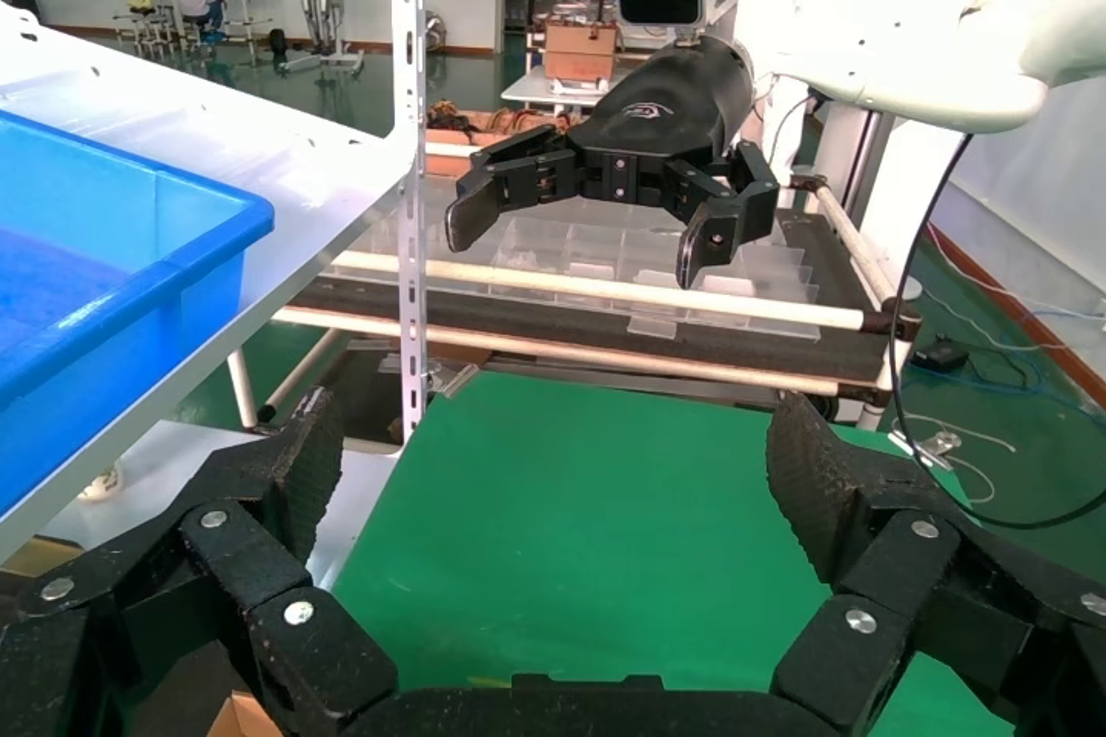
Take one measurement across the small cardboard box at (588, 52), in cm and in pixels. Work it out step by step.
True size: about 33.7 cm
Endpoints: (546, 51), (613, 53)
Size in the image = sqrt((613 - 546)^2 + (53 - 51)^2) = 67 px
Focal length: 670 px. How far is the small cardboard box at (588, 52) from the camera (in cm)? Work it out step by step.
Depth = focal length * true size / size in the image = 670 * 33.7 / 67 = 337.0 cm
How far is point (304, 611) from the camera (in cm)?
8.7
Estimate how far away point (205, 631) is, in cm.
10.5
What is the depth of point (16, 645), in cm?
8.1
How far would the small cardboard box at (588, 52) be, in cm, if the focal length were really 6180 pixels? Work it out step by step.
Depth = focal length * true size / size in the image = 6180 * 33.7 / 67 = 3108.4 cm
